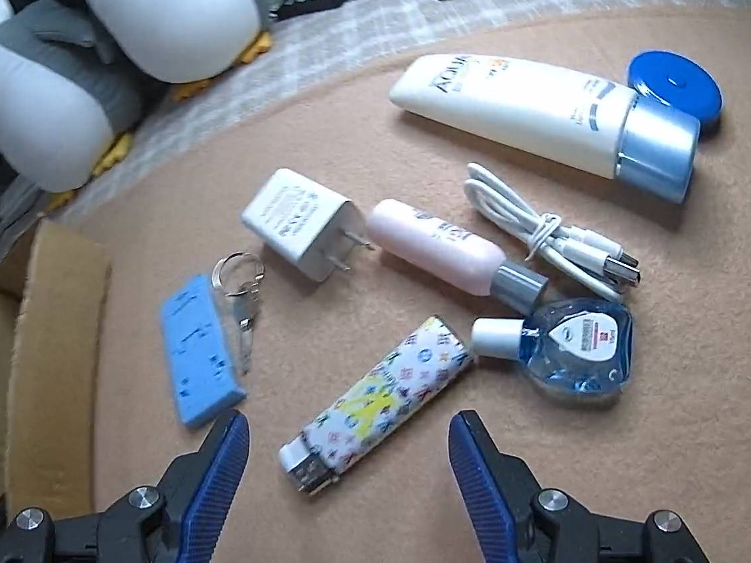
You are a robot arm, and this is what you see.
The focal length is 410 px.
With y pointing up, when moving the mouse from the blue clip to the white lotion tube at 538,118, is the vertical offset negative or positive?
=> positive
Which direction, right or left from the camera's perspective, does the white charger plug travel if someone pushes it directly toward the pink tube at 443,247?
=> right
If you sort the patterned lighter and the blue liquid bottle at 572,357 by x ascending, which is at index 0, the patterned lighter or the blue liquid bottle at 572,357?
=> the patterned lighter
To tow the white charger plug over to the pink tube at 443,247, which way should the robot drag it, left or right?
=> right
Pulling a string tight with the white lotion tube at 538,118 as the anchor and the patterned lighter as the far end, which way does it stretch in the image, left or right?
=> left
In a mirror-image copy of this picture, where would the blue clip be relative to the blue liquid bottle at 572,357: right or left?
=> right
